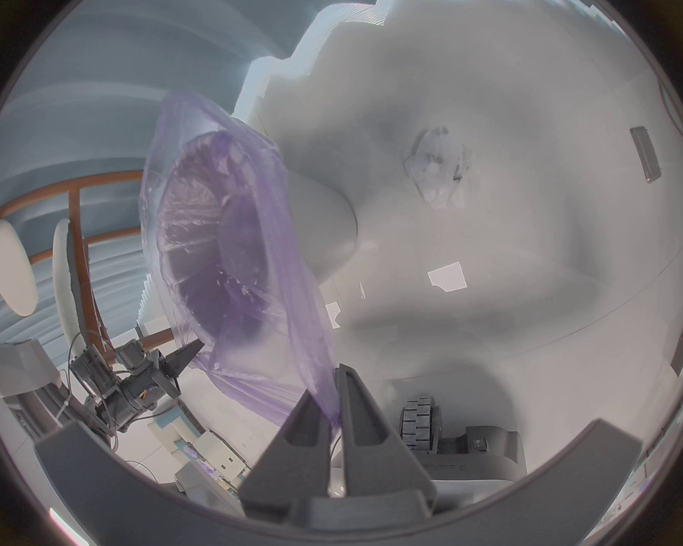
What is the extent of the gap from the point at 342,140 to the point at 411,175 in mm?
151

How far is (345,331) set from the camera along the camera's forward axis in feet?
1.361

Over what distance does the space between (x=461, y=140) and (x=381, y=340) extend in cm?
40.2

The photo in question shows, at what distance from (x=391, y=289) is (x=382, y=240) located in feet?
0.302

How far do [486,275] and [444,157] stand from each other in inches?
8.24

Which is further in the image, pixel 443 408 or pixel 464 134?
pixel 443 408

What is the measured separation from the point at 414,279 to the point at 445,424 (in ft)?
1.363

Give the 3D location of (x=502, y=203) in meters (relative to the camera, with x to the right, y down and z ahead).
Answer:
(0.259, -0.112, 0.237)

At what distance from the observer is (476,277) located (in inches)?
11.11

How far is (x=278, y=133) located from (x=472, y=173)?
1.311ft

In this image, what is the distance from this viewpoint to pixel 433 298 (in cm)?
32.2

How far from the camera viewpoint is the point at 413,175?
0.846ft

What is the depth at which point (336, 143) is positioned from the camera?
12.41 inches

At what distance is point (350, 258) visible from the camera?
1.181 ft

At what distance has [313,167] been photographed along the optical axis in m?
0.347

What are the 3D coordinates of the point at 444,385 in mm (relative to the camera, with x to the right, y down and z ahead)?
(231, 250, 353)

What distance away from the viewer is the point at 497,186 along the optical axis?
0.233m

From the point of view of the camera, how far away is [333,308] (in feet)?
1.350

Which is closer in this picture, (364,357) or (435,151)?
(435,151)

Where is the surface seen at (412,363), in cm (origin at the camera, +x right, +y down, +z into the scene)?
(15.5, 19.5, 37.0)
